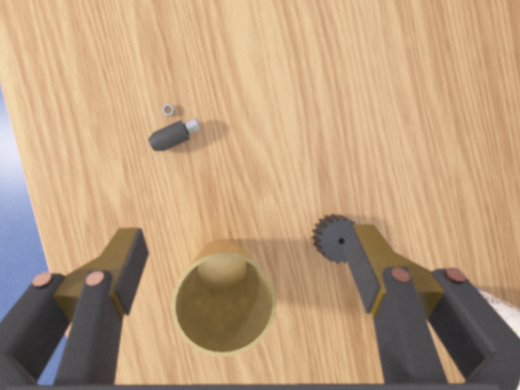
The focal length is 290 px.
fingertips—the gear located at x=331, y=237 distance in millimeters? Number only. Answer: 184
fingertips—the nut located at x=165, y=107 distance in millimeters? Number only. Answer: 195
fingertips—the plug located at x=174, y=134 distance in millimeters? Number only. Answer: 169
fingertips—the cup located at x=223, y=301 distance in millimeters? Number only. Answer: 183
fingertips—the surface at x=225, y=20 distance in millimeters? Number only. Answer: 235
